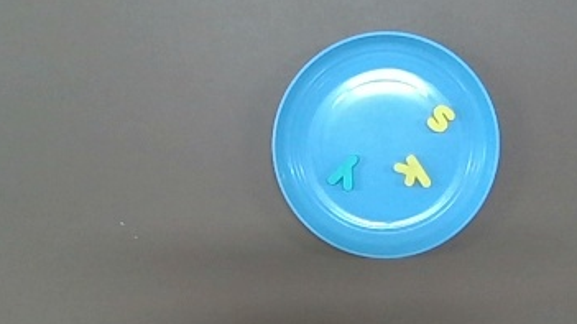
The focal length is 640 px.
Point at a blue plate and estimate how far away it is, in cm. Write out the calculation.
Location: (387, 140)
Opposite edges: (273, 144), (498, 144)
Span in pixels = 498 - 273 = 225 px
Actual span: about 19.6 cm
Distance = focal length * actual span / span in pixels = 640 * 19.6 / 225 = 55.8 cm
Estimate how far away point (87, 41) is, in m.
0.567
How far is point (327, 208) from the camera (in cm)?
57.4
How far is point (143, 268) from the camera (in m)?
0.591
